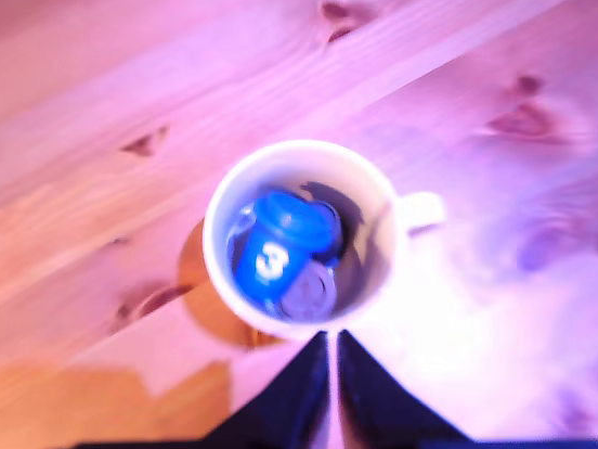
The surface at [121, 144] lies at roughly 0.368 m from the camera.
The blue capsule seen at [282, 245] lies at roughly 0.279 m from the camera.
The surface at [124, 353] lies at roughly 0.322 m from the camera.
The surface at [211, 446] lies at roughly 0.055 m from the camera.
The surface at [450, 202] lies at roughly 0.360 m from the camera.
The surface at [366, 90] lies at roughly 0.388 m from the camera.
